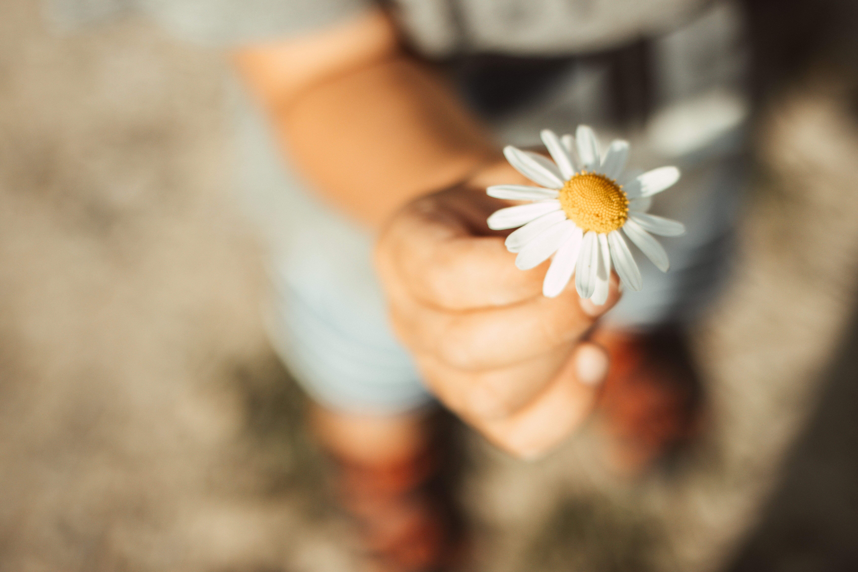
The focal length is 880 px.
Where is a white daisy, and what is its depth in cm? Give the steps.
Position in the image: (583, 214)
Edge pixels: (489, 187), (666, 254)
Size in the image = sqrt((666 - 489)^2 + (254 - 187)^2) = 189 px
True size ≈ 4.2 cm
Distance from the camera = focal length * true size / size in the image = 880 * 4.2 / 189 = 19.6 cm
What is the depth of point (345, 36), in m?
0.27
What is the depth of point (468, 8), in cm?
26.9
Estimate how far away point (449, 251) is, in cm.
19.7
